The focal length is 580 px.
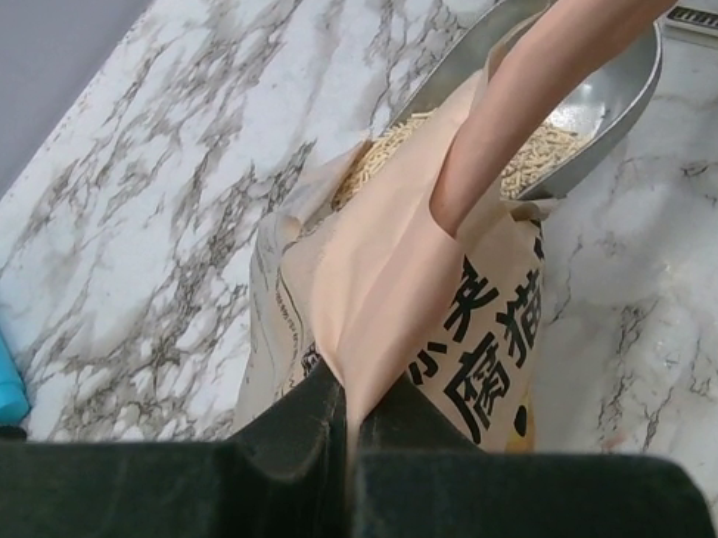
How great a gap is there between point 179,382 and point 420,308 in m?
0.357

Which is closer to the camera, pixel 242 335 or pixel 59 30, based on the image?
pixel 242 335

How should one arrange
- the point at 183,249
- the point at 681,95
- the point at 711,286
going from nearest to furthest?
1. the point at 711,286
2. the point at 681,95
3. the point at 183,249

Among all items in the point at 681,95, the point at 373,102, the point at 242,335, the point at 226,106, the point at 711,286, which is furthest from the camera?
the point at 226,106

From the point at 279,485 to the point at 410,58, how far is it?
433mm

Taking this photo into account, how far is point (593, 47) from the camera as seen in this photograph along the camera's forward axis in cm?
9.0

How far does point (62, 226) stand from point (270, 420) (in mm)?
537

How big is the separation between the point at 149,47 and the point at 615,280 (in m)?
0.519

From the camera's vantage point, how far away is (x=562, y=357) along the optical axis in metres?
0.305

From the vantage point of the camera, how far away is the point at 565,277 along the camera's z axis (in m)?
0.320

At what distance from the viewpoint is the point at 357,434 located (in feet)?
0.276

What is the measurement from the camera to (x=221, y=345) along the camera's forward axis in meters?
0.413

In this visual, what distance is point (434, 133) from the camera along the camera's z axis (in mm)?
106

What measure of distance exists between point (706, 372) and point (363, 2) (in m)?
0.386

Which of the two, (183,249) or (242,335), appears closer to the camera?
(242,335)

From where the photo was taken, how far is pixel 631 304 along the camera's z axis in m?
0.299

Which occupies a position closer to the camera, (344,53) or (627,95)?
(627,95)

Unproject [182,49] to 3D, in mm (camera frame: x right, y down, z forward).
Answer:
(-174, -217, 577)

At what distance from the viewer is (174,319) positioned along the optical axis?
0.442 metres

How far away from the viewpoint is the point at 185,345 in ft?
1.403

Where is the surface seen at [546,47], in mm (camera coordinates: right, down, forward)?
(30, -35, 90)

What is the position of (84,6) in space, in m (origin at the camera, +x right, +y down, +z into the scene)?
(-0.284, -0.272, 0.611)

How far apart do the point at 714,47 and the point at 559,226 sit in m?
0.142
